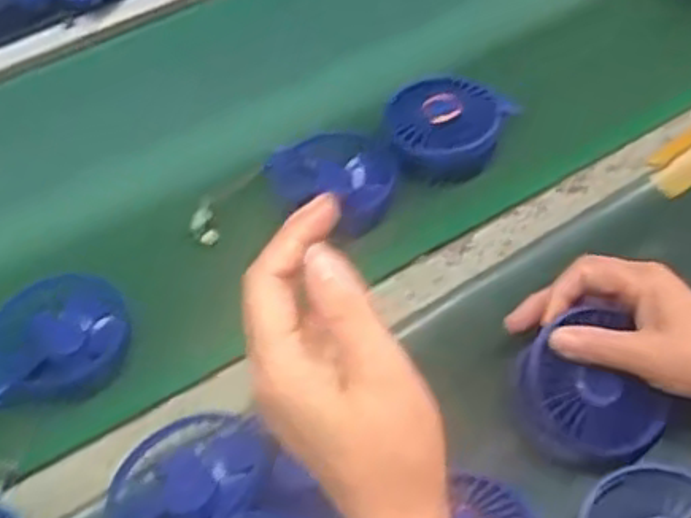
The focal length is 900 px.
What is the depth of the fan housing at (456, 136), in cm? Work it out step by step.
Edge pixels: (383, 112), (515, 112)
True size ≈ 10.0 cm
Size in pixels = 515 - 383 = 132 px
Depth = focal length * true size / size in pixels = 900 * 10.0 / 132 = 68.2 cm
